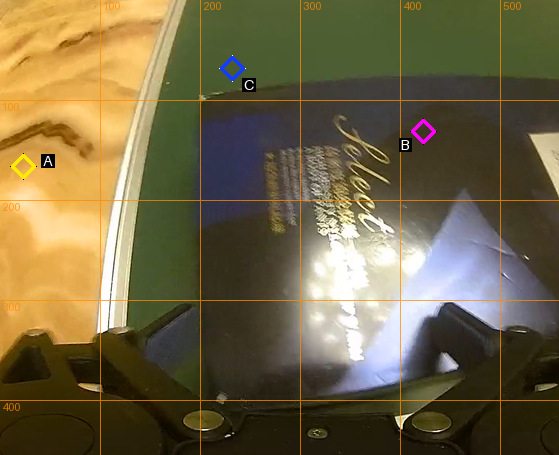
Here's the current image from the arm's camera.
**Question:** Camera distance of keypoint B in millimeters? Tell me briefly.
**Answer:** From the lens, keypoint B is about 187mm away.

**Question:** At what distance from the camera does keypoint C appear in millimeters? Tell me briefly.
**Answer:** Along the camera's viewing axis, keypoint C is 305mm out.

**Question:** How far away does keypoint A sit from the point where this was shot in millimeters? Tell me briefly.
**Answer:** The depth at keypoint A is 290mm.

